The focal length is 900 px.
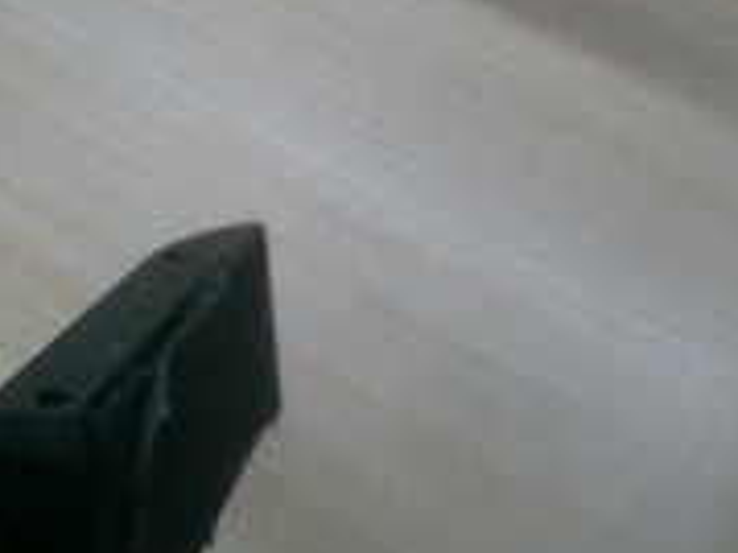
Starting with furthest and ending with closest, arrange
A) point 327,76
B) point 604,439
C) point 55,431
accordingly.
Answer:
point 327,76
point 604,439
point 55,431

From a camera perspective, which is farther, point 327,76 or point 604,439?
point 327,76

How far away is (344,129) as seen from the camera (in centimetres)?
14.1

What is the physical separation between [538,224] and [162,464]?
0.07 metres

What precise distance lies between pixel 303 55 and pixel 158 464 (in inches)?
3.51

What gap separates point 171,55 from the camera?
0.15 meters

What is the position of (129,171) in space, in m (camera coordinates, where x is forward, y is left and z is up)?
(0.144, 0.035, 0.016)

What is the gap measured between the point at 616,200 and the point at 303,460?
5.8 centimetres

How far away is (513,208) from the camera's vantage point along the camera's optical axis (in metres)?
0.13

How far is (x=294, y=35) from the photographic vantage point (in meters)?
0.15

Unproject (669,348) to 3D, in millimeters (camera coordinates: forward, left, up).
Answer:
(122, -42, -10)

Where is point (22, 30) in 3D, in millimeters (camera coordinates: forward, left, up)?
(157, 56, 41)

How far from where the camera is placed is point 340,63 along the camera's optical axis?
145mm

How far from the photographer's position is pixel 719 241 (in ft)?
0.41

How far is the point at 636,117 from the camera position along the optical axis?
0.13 metres

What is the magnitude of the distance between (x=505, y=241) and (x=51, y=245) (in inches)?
2.63

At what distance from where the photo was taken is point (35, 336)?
0.450ft

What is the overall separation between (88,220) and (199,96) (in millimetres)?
25

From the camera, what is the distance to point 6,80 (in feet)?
0.50

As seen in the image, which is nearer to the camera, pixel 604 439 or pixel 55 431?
pixel 55 431

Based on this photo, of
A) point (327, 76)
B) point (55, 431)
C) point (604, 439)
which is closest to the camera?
point (55, 431)

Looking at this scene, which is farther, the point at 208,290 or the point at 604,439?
the point at 604,439

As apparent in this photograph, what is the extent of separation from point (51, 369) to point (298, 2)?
0.10 metres
